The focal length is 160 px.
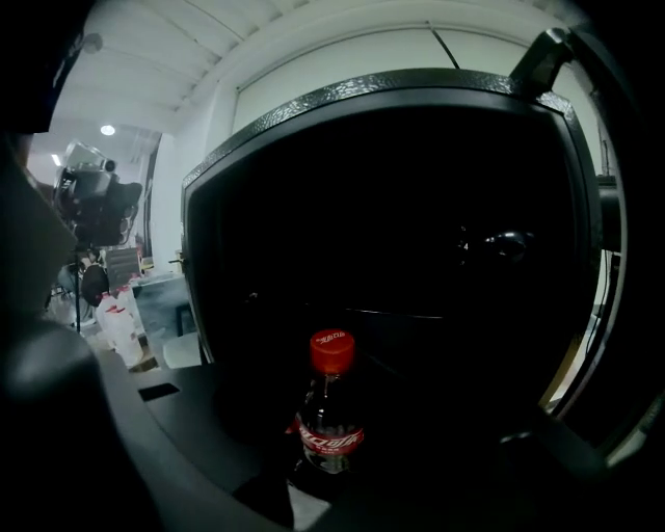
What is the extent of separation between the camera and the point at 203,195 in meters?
0.140

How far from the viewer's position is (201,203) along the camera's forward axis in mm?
144

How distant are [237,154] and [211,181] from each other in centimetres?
5.1

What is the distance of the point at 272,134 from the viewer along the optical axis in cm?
8.0

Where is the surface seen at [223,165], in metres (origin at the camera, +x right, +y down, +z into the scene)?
(-0.093, -0.086, 0.103)

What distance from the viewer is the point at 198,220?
0.482 ft

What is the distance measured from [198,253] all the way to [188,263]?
0.059 feet

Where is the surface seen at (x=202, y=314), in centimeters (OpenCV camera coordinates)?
(-16.2, 5.8, 15.6)

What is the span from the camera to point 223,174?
0.360 feet

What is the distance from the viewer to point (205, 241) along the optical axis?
157 mm

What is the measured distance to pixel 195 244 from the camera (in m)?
0.147

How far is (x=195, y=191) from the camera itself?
0.128 metres

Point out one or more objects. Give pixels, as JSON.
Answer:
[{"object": "cola bottle", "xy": [330, 417]}]
